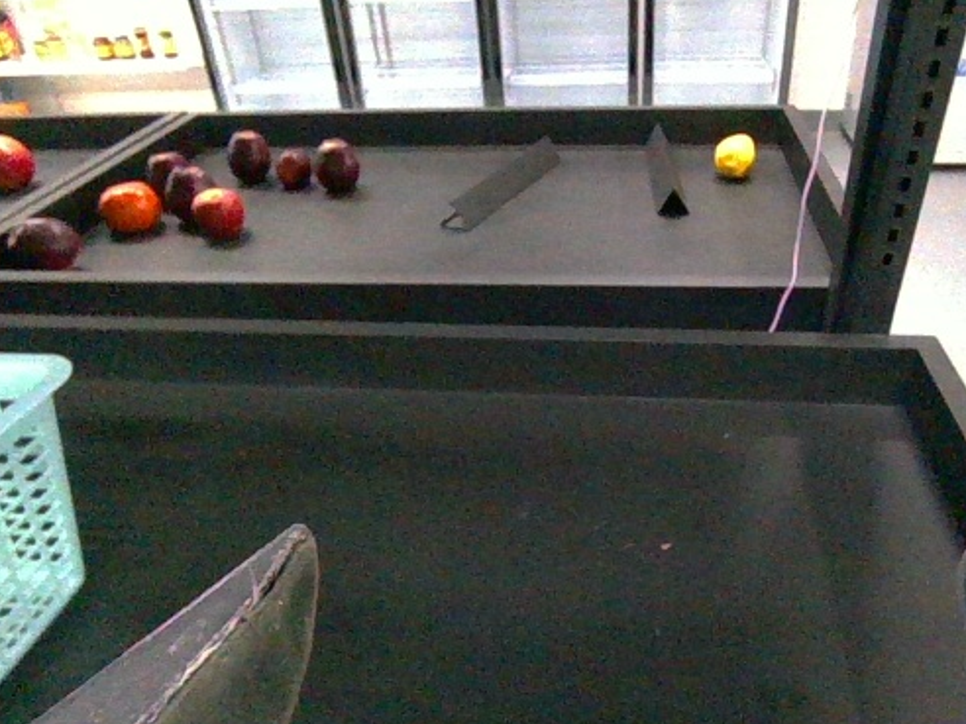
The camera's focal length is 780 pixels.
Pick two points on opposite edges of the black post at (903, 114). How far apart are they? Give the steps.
True size ≈ 7.0 cm
Opposite edges: (861, 104), (941, 124)
Apparent size = √((941 - 861)² + (124 - 104)²) = 82 px
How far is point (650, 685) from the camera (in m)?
0.536
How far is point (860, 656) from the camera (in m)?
0.552
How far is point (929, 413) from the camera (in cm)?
73.0
